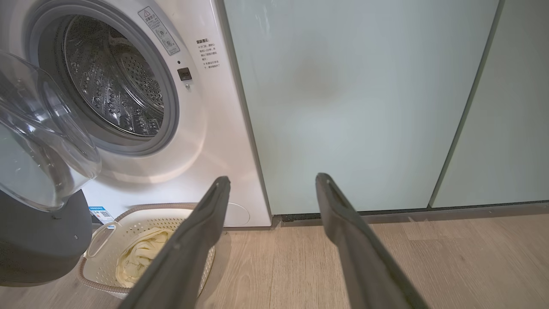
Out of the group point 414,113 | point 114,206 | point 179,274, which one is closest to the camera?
point 179,274

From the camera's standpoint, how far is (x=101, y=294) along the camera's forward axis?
0.556 metres

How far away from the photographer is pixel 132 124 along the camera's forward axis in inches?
21.32

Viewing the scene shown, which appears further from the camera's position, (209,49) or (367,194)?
(367,194)

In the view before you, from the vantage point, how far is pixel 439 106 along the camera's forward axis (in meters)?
0.386

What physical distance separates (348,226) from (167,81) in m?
0.433

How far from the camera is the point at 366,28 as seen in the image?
1.051 ft

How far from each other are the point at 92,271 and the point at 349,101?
0.687 m

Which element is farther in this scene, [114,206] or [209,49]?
[114,206]

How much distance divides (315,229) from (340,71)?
17.90 inches

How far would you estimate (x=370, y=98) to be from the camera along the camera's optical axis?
1.257 ft

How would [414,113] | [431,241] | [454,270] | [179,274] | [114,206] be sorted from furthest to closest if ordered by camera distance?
[114,206] > [431,241] > [454,270] > [414,113] > [179,274]

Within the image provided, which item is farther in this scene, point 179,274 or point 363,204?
point 363,204

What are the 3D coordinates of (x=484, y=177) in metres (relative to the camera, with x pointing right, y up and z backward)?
(0.500, -0.053, -0.477)

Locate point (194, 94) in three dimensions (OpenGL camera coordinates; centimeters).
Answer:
(-15.5, 11.9, -41.3)

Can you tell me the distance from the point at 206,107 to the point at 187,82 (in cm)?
5.7

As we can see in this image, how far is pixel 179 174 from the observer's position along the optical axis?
0.524m

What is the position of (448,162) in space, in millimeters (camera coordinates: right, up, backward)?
(392, -18, -460)

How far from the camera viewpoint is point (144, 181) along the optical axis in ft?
1.825

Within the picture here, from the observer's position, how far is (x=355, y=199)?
0.539m

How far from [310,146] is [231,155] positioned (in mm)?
177

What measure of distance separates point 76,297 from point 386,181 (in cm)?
90.2

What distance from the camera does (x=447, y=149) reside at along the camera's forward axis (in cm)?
44.0
